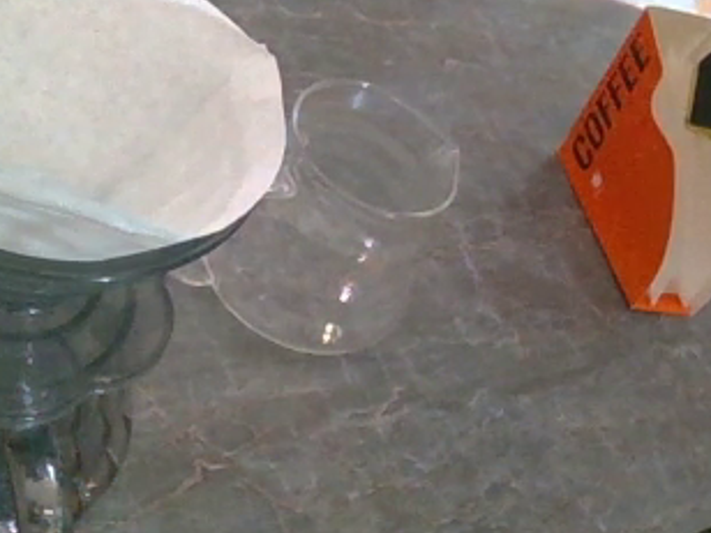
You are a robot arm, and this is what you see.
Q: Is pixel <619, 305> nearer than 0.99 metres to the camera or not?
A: Yes.
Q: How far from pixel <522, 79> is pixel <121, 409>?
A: 0.425 metres.
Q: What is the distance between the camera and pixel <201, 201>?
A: 0.216 metres.
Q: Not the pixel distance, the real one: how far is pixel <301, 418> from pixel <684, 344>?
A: 0.267 metres.
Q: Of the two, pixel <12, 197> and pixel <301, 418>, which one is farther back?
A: Pixel <301, 418>.
